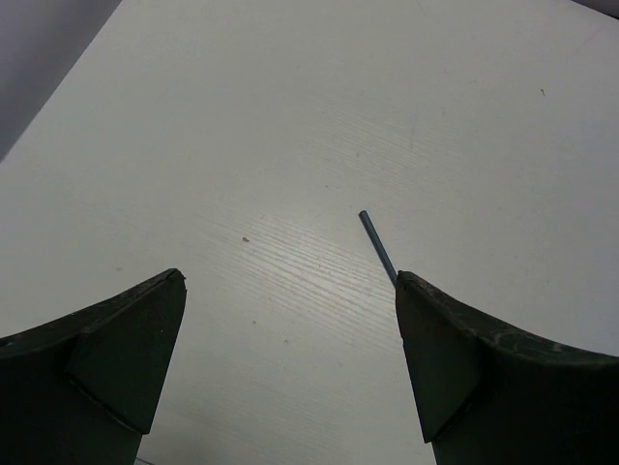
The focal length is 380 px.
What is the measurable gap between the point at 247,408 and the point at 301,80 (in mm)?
347

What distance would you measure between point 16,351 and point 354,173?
14.35 inches

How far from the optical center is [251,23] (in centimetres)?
45.0

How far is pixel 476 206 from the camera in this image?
0.410 meters

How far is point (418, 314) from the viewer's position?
11.9cm

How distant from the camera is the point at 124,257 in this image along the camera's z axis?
358 millimetres

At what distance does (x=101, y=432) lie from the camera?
0.090 m

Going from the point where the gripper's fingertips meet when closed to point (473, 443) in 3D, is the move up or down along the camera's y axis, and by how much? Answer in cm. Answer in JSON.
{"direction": "down", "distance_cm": 2.8}

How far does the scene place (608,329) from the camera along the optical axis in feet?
1.266

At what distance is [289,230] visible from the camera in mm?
382

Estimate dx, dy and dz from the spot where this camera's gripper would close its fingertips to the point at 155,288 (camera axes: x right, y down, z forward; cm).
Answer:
(-4.2, 0.0, -2.8)

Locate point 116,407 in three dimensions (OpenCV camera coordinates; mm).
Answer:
(-48, 44, 97)

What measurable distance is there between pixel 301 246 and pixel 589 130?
1.259 feet

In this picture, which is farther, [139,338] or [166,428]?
[166,428]

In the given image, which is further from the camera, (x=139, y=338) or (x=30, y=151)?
(x=30, y=151)

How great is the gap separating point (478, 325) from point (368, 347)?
281 millimetres

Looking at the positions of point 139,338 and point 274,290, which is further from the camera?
point 274,290

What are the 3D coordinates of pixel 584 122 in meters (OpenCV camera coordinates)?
(0.345, -0.138, 0.458)

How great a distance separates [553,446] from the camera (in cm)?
5.9

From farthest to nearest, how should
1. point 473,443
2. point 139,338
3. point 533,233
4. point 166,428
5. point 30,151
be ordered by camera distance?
point 533,233
point 30,151
point 166,428
point 139,338
point 473,443

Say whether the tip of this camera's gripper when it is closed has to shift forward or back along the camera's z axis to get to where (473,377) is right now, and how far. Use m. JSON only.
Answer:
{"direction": "back", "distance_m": 0.071}

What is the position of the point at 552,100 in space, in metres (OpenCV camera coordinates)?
(0.309, -0.167, 0.463)

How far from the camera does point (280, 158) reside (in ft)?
1.322

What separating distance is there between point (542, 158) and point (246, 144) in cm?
34.0

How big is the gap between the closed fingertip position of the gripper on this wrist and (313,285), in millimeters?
222

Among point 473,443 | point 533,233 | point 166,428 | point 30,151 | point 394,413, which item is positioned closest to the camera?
point 473,443
